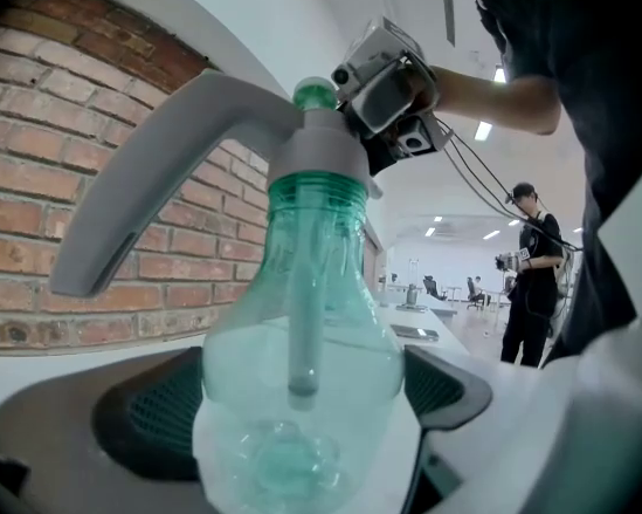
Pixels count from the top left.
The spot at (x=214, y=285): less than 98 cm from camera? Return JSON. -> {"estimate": true}
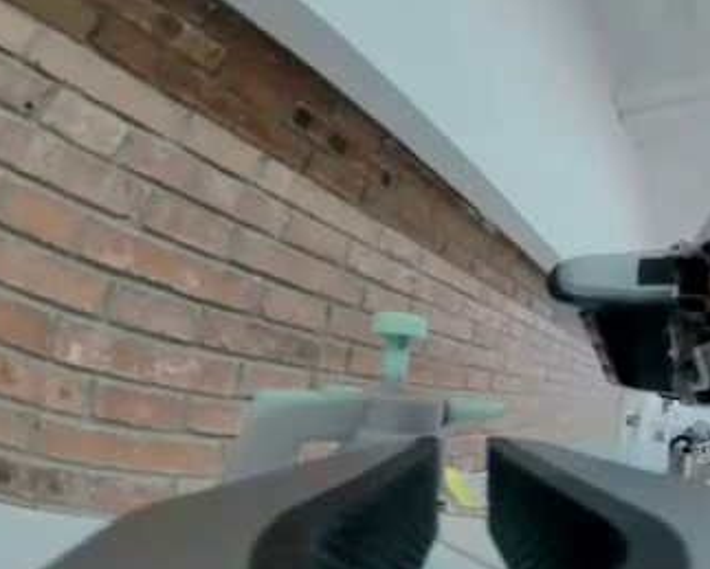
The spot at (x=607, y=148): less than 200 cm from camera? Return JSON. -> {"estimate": true}
